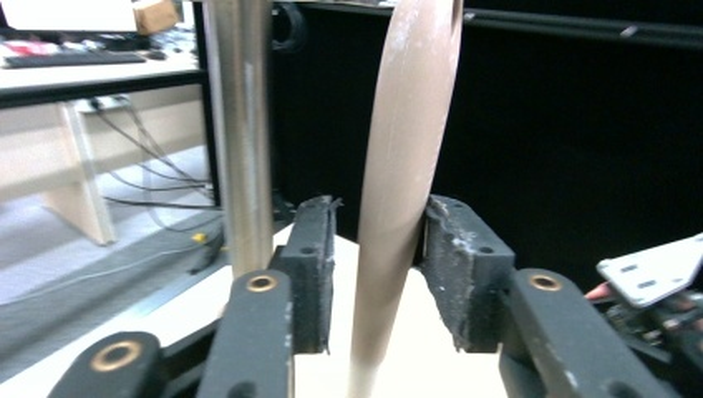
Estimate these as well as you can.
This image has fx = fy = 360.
Given the spot at pixel (87, 229) and the spot at pixel (53, 335), return the one farther from the camera.
The spot at pixel (87, 229)
From where this photo was taken, how far away is the spot at pixel (100, 213)?
1.51 m
Hey, which is nearer the camera, the spot at pixel (286, 196) or the spot at pixel (440, 68)?
The spot at pixel (440, 68)
Where along the depth axis is the spot at pixel (151, 276), counting from the camera?
1.44 m
